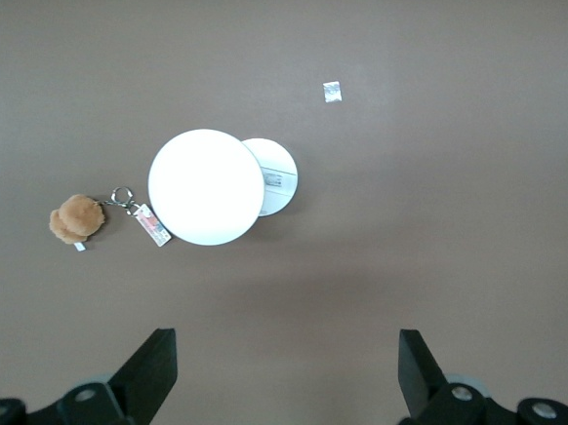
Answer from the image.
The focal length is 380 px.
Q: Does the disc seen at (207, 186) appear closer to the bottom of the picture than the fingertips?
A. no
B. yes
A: A. no
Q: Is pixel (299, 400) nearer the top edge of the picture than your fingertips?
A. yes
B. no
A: B. no
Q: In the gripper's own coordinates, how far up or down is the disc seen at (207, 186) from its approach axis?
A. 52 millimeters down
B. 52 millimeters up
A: B. 52 millimeters up
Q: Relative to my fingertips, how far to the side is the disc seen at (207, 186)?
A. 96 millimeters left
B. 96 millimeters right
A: A. 96 millimeters left
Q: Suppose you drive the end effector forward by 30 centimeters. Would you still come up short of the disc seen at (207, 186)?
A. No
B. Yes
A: A. No
